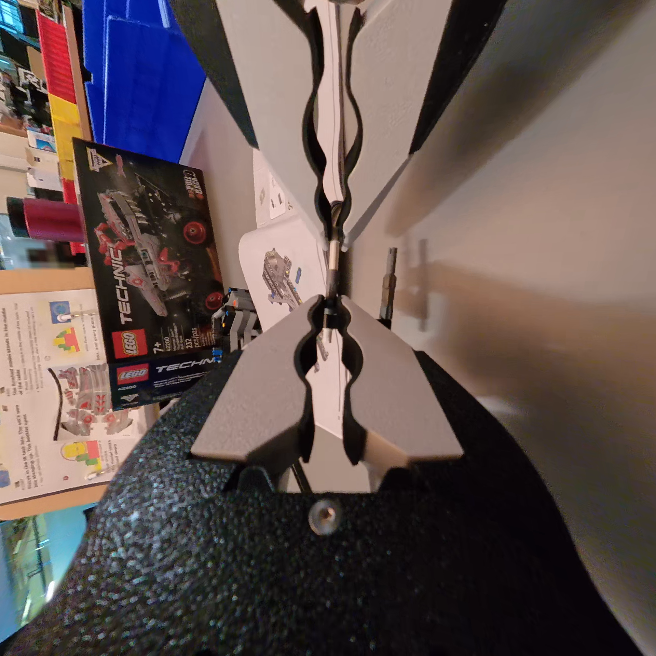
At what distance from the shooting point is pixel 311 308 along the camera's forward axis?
0.121m

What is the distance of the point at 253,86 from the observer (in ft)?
0.296

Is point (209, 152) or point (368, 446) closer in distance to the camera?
point (368, 446)

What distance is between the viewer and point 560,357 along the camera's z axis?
12.1 centimetres

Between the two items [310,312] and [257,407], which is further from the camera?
[310,312]

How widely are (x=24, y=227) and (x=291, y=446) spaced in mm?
584

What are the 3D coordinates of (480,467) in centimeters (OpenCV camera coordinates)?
(3.4, 3.1, 6.2)

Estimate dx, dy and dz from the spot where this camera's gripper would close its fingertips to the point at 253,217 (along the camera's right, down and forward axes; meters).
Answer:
(-0.083, -0.108, 0.153)

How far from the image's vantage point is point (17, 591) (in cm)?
406.0

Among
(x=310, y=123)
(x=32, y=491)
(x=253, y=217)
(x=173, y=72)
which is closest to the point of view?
(x=310, y=123)

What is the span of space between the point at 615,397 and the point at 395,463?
109 millimetres

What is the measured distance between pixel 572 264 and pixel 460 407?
0.091 meters

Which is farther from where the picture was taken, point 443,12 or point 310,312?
point 310,312

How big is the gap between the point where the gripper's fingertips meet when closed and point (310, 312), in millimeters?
35

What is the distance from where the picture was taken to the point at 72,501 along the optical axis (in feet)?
1.303

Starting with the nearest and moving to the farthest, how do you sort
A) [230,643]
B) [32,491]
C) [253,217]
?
[230,643], [253,217], [32,491]

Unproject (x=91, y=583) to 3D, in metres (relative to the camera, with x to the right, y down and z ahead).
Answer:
(-0.039, 0.042, 0.045)

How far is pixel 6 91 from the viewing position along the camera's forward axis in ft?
5.180

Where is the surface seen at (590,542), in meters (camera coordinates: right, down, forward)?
(0.115, 0.094, 0.120)

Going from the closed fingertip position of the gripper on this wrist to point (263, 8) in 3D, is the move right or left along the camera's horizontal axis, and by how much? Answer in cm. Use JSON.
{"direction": "left", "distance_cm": 1.8}

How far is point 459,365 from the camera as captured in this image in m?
0.155

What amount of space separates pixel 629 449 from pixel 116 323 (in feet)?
1.336

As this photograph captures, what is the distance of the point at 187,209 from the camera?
37.8 cm

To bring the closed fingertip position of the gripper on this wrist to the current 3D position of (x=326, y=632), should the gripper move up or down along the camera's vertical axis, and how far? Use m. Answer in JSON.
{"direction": "down", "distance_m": 0.057}

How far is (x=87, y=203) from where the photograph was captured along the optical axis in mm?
308

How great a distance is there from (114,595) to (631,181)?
181 millimetres

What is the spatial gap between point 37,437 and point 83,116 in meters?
1.817
